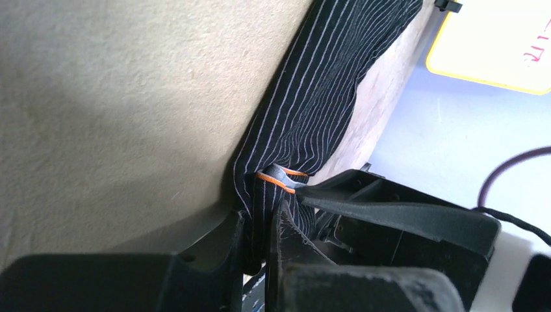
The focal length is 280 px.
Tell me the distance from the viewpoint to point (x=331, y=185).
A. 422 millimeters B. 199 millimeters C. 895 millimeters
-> B
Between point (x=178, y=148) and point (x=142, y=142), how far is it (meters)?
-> 0.015 meters
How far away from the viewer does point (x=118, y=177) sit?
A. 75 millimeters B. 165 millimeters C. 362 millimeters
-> A
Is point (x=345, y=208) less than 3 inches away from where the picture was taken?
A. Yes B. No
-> B
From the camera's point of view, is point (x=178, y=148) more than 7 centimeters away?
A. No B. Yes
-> B
